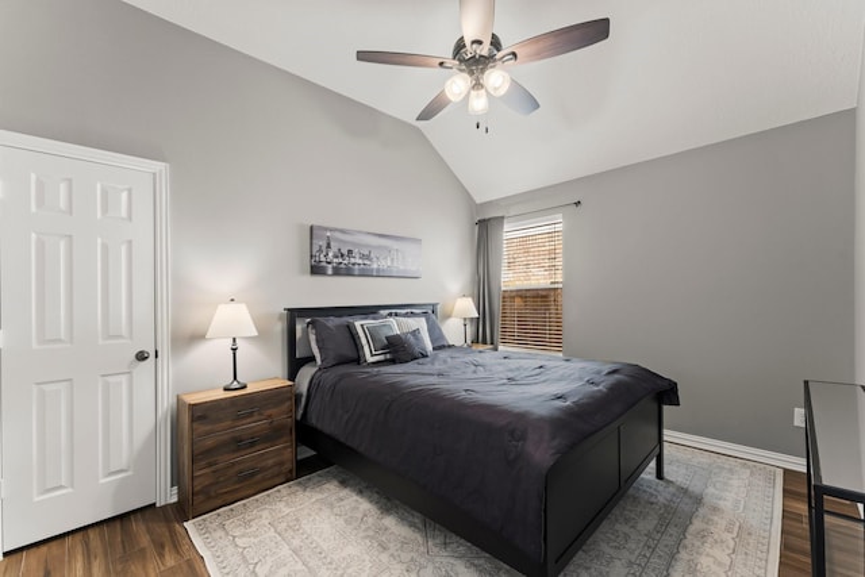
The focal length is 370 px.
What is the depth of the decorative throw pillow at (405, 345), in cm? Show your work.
Opposite edges: (390, 352), (425, 342)
Actual size: about 30.6 cm
Apparent size = sqrt((425 - 390)^2 + (352 - 342)^2) = 36 px
Depth = focal length * actual size / apparent size = 370 * 30.6 / 36 = 314.5 cm
